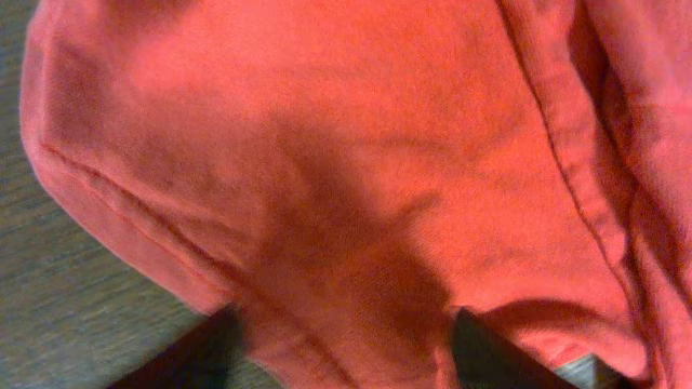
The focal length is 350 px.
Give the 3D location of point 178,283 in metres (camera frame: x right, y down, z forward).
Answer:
(-0.046, 0.025, 0.098)

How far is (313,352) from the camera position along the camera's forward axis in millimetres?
100

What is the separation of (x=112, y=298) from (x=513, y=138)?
12.5cm

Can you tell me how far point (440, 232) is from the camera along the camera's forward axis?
0.338 ft

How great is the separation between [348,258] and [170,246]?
0.050m

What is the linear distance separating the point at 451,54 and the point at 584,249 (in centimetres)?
7.2

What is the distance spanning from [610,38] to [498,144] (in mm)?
43

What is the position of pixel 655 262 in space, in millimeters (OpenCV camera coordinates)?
(93, 21, 103)

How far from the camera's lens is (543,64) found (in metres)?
0.105

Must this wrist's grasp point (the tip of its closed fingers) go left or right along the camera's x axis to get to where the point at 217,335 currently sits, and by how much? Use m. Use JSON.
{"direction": "left", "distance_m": 0.026}

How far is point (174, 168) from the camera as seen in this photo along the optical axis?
0.097 metres

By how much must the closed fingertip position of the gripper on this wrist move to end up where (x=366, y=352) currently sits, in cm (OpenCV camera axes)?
(0.7, 1.1, 0.6)

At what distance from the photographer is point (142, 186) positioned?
98 mm

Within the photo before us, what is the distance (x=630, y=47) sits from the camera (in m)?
0.100

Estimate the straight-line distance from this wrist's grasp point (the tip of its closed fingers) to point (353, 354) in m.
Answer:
0.014

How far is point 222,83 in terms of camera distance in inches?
3.92

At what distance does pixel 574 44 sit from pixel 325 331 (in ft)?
0.370

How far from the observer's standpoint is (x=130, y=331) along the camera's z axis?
3.82 inches

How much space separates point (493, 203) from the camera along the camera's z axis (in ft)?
0.344

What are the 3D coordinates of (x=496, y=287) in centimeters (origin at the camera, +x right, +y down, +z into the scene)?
(4.6, 2.8, 10.4)

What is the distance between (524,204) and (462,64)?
4.6 cm
